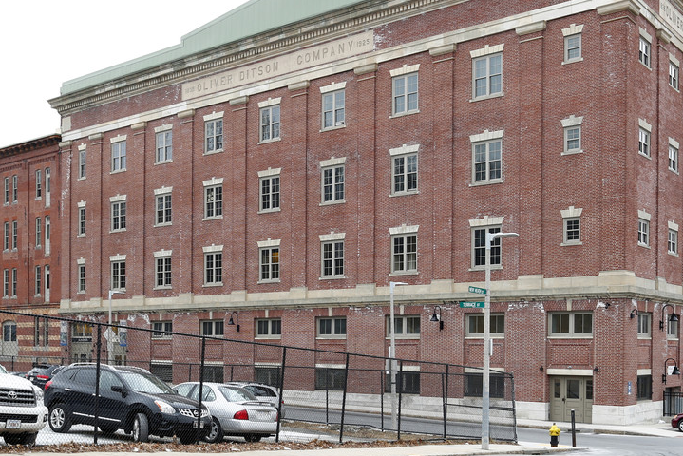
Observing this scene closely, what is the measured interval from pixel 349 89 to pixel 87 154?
23.9m

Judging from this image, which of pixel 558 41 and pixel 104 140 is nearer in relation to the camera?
pixel 558 41

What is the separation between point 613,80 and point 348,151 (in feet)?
49.4

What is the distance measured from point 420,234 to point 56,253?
34.2 metres

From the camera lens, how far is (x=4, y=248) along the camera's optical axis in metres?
77.8

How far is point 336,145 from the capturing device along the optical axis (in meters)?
52.8

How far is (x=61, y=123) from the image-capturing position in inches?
2784

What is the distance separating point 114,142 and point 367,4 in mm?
23157

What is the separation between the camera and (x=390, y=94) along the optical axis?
50.6 meters

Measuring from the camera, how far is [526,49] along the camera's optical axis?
1785 inches

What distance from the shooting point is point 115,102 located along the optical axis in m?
66.0

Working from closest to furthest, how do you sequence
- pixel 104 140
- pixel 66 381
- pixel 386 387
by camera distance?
pixel 66 381 < pixel 386 387 < pixel 104 140

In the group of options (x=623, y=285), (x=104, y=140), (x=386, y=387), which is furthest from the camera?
(x=104, y=140)

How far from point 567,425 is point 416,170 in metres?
14.5

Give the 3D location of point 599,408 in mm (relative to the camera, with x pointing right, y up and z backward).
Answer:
(10846, -7553, -42023)

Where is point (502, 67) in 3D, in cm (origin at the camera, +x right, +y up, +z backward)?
(757, 751, -4623)

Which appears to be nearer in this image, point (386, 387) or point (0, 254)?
point (386, 387)

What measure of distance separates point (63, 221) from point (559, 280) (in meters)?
39.4

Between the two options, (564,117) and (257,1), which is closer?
(564,117)

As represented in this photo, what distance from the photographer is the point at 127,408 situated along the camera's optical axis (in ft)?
73.0

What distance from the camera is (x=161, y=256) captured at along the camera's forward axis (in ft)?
203

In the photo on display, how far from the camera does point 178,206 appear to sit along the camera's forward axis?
200 feet

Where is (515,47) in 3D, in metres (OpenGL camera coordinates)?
(8.10, 8.43, -45.91)
